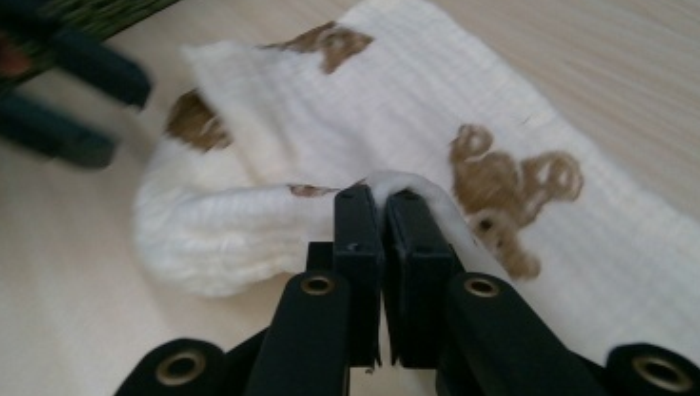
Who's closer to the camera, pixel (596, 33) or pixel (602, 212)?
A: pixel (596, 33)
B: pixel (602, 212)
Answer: B
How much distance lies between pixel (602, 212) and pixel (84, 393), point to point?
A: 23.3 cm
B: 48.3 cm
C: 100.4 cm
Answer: A
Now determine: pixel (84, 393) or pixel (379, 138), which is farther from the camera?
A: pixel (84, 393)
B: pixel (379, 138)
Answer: B
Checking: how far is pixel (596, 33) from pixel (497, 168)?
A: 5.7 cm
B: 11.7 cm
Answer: B
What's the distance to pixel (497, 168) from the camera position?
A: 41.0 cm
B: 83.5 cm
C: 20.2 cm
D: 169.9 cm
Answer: C
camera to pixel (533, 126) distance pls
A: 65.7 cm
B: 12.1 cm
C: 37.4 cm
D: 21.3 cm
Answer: D
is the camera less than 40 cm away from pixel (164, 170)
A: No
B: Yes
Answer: B
